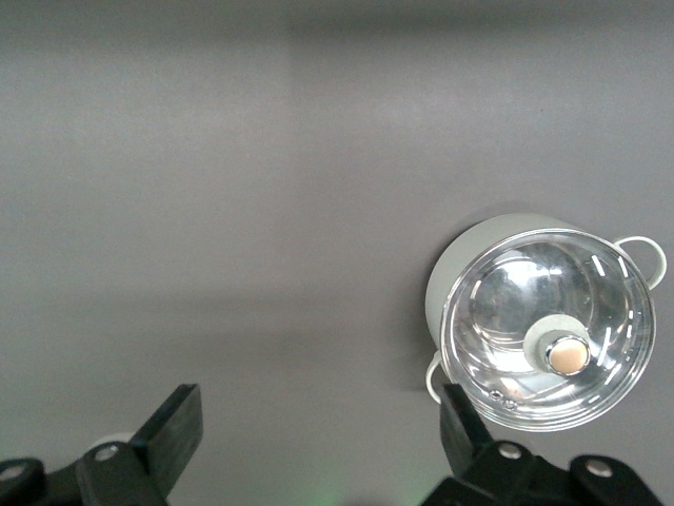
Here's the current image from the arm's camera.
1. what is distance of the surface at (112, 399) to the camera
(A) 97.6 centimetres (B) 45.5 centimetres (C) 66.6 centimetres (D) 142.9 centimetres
C
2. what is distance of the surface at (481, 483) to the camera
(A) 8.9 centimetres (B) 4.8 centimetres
A
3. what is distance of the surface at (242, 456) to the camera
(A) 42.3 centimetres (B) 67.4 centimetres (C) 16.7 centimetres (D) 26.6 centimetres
B
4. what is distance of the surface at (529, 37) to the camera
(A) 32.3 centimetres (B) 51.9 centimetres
B
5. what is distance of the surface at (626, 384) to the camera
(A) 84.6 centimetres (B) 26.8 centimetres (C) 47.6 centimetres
C
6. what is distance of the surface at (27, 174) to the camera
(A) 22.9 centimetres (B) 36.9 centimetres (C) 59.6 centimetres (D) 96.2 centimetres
C
